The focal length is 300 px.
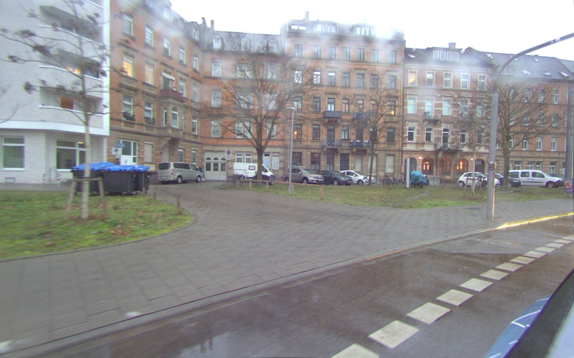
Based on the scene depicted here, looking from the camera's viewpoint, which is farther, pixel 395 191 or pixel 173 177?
pixel 173 177

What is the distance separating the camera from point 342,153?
39401 millimetres

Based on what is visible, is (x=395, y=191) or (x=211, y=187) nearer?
(x=395, y=191)

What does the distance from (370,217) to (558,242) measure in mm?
4285

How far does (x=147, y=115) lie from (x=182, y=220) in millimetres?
24705

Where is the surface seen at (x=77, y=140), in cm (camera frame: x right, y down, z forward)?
(-1664, -274, 2403)

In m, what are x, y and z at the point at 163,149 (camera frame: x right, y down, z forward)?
(-12.59, -2.70, 31.28)

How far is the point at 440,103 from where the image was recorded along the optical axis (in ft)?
133

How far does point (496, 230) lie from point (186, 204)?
1045 cm

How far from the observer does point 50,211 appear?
884cm

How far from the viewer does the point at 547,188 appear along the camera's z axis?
25291 millimetres

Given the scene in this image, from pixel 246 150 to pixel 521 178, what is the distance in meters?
30.0

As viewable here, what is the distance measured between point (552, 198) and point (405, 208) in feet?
42.0

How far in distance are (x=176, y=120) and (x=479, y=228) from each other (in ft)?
96.0

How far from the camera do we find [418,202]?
14.2 meters

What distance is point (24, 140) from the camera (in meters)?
21.5

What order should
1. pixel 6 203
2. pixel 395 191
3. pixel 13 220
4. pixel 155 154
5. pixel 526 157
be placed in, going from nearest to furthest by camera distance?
pixel 13 220 < pixel 6 203 < pixel 395 191 < pixel 155 154 < pixel 526 157

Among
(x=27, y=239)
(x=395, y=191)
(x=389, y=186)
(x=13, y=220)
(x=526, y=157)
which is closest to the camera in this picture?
(x=27, y=239)

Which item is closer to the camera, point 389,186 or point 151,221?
point 151,221

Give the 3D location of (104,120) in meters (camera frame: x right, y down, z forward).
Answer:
(-14.65, -4.38, 24.30)

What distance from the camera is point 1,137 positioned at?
21.5 meters

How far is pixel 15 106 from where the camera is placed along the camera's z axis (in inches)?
825

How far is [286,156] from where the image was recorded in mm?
38318
